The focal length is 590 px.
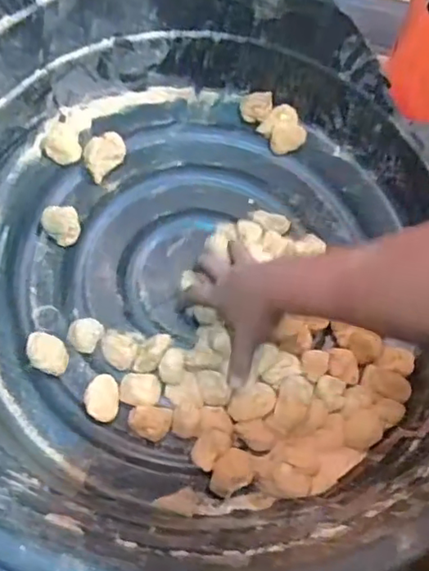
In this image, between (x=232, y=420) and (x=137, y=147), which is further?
(x=137, y=147)

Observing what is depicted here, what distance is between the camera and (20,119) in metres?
0.667

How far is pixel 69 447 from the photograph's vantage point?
575 mm

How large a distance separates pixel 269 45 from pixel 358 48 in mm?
98

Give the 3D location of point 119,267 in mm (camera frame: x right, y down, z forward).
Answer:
(-106, -16, 659)

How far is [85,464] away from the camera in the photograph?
571mm

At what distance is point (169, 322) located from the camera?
2.118 ft

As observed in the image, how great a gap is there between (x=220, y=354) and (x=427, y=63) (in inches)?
13.63

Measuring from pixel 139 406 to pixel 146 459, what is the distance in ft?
0.183

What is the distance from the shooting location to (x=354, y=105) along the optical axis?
0.710 meters

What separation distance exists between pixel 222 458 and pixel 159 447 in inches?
2.71

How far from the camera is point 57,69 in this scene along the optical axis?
669 millimetres

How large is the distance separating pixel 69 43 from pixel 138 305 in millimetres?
284

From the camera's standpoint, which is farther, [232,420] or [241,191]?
[241,191]

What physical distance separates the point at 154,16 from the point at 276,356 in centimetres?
38.9

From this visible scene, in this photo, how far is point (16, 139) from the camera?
67.6 centimetres

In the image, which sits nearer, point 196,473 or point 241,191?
point 196,473

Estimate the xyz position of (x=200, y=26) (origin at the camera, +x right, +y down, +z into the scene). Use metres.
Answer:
(-0.017, -0.280, 0.694)

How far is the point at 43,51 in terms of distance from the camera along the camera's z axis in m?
0.642

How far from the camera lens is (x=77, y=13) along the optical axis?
64.7 centimetres

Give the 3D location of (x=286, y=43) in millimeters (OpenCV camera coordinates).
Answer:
(79, -262, 694)
